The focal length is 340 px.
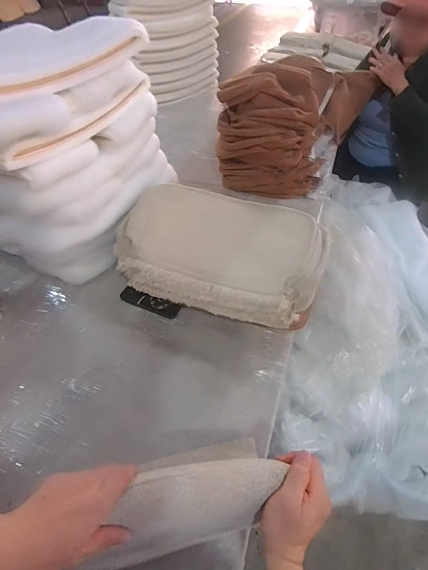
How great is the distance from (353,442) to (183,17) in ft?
5.74

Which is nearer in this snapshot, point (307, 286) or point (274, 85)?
point (307, 286)

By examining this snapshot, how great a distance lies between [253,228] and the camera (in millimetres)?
819

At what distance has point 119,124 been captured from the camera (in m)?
0.79

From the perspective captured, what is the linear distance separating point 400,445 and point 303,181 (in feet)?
2.61

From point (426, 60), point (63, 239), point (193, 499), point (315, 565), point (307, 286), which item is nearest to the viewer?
point (193, 499)

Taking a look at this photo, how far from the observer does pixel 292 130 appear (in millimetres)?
982

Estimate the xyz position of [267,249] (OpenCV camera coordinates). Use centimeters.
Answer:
(12.6, -8.7, 78.2)

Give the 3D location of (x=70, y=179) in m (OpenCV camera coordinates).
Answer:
(-0.314, -0.236, 0.726)

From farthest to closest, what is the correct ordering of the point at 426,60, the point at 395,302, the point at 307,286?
1. the point at 426,60
2. the point at 395,302
3. the point at 307,286

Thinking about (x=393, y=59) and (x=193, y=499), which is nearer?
(x=193, y=499)

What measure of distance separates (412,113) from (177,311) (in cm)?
126.6

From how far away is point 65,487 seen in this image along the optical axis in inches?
17.30

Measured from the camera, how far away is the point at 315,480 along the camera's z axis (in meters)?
0.47

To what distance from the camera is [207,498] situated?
17.82 inches

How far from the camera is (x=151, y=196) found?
0.85m

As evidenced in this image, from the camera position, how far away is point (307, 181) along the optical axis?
1.09 metres

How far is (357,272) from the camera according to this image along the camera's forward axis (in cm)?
86.2

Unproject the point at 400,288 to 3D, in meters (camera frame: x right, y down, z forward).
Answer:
(0.516, 0.004, 0.916)

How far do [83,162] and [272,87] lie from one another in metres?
0.60

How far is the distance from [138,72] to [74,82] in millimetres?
175

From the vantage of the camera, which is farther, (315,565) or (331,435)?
(315,565)

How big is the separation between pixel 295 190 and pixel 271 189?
83 millimetres
